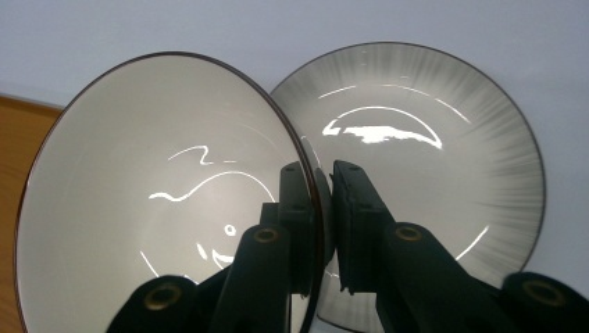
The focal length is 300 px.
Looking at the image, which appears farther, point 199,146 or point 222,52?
point 222,52

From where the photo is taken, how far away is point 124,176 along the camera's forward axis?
15.1cm

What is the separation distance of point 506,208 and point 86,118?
0.236 m

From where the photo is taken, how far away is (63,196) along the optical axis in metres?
0.141

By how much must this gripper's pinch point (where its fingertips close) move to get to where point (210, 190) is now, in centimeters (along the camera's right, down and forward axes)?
(-5.1, 0.6, 3.8)

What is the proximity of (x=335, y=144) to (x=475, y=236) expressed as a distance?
10.9 cm

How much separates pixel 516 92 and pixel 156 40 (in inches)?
11.82

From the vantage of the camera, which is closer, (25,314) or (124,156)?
(25,314)

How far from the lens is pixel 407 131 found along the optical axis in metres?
0.210

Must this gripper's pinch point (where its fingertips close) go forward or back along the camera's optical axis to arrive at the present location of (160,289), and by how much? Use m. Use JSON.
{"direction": "back", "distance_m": 0.059}

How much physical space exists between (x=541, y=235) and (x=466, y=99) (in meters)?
0.098

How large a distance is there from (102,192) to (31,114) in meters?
0.224

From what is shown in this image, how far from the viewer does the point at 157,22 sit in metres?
0.285

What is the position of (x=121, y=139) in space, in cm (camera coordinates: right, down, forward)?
(-8.3, -1.3, 14.4)

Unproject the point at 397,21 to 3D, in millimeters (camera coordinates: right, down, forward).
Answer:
(80, -112, 232)

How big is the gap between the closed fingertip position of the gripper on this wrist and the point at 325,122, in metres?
0.117

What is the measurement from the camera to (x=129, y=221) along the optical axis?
158 millimetres

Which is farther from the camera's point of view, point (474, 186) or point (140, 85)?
point (474, 186)

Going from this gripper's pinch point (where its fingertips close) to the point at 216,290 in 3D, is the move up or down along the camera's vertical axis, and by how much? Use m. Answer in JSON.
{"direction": "down", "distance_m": 0.018}

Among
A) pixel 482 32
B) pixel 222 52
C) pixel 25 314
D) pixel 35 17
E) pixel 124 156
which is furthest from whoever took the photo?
pixel 35 17

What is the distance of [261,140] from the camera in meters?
0.122

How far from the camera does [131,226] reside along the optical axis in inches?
6.21

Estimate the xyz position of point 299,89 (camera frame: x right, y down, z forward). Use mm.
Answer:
(4, -56, 219)

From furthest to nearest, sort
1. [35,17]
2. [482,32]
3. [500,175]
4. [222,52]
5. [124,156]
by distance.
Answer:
1. [35,17]
2. [222,52]
3. [482,32]
4. [500,175]
5. [124,156]

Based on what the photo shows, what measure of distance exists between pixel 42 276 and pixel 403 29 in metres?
0.264

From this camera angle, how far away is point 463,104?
196mm

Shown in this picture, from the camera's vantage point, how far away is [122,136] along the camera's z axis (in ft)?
0.470
